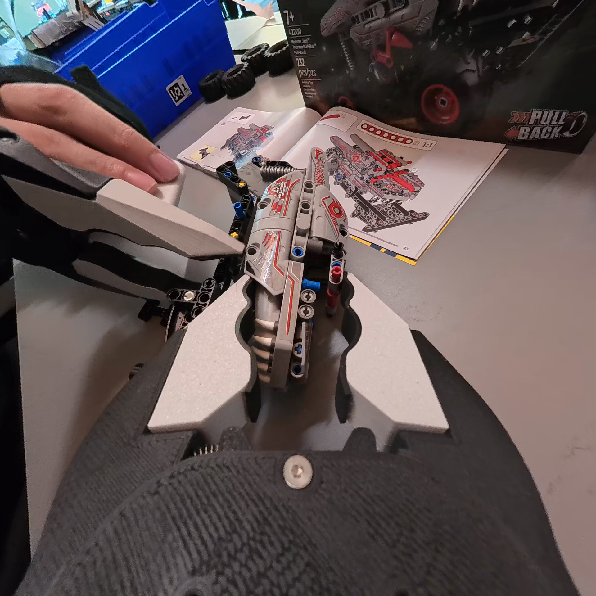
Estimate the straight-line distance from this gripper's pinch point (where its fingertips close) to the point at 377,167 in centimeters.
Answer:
14.9

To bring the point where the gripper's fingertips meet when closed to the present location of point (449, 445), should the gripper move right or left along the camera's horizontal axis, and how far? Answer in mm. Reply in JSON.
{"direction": "right", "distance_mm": 35}

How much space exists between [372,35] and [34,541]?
439mm

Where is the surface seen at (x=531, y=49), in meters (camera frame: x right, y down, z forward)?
(0.140, -0.149, 0.149)

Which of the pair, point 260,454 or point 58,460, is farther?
point 58,460

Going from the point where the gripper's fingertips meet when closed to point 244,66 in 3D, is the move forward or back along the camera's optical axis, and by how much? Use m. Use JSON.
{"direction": "forward", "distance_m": 0.256}

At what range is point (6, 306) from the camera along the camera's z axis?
39.3cm

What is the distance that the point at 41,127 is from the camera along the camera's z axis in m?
0.13

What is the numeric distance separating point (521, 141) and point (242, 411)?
26.3cm

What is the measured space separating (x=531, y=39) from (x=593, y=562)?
0.26 metres

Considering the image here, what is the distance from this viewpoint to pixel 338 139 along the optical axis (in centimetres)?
25.1

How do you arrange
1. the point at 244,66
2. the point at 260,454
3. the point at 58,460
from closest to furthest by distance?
the point at 260,454
the point at 58,460
the point at 244,66

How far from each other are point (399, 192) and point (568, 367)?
0.16 meters

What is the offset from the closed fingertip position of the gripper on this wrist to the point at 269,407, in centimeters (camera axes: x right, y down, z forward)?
(-1.8, 8.4, 0.6)

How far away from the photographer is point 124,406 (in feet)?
0.21

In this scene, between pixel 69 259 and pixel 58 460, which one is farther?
pixel 58 460

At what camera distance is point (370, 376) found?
7.4 cm

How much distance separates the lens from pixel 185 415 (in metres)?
0.06

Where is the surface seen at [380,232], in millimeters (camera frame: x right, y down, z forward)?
(65, -51, 195)

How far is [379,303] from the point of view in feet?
0.35

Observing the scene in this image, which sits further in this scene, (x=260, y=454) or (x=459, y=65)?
(x=459, y=65)

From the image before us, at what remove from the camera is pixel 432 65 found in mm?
187

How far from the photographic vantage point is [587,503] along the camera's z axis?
10.0cm

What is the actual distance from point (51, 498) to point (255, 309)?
0.21 meters

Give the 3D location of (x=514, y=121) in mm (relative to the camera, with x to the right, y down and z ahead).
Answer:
(156, -127, 180)

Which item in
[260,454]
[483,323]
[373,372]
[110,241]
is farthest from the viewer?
[110,241]

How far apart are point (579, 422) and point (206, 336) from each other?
16.4 centimetres
